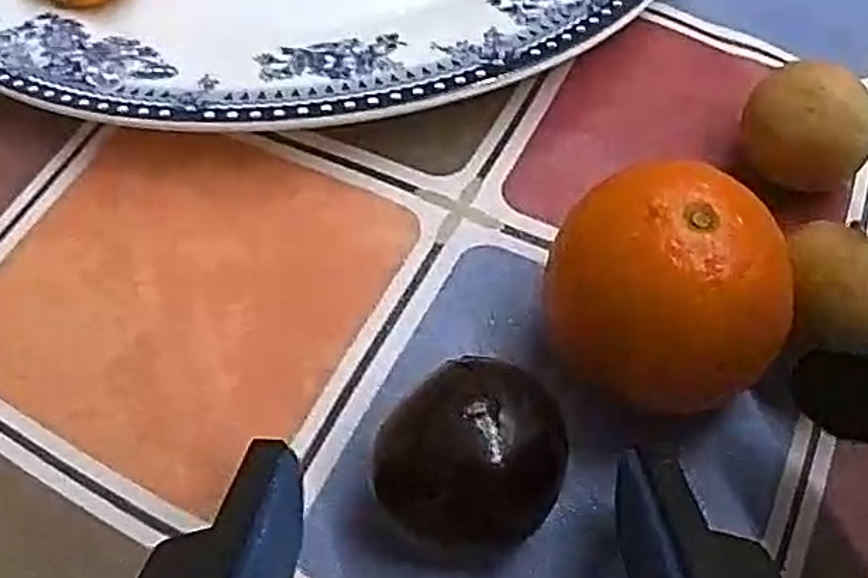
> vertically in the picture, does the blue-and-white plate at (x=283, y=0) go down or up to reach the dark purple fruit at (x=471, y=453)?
Down
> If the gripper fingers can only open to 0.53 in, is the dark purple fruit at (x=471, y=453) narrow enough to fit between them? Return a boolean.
False
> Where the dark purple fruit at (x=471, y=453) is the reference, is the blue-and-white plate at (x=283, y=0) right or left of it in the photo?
Left
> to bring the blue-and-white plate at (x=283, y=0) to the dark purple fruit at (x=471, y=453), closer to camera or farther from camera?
Closer
